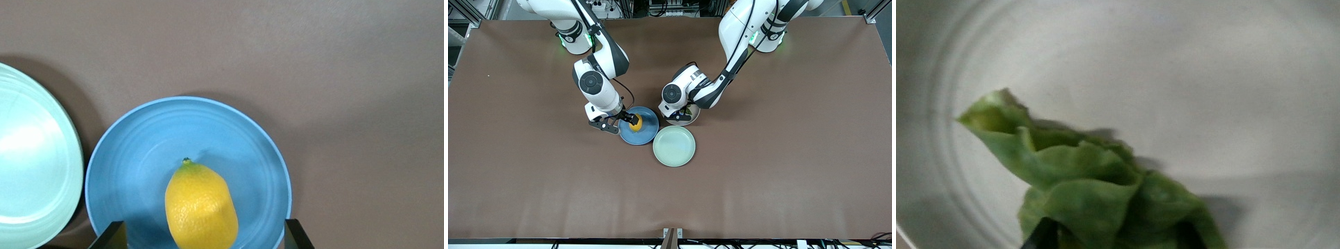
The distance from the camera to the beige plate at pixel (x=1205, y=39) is 10 cm.
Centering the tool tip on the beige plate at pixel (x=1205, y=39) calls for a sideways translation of 3 cm right.
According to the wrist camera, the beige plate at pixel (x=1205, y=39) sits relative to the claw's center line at 9 cm up.
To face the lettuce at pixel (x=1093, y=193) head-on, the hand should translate 0 cm left and 4 cm up.
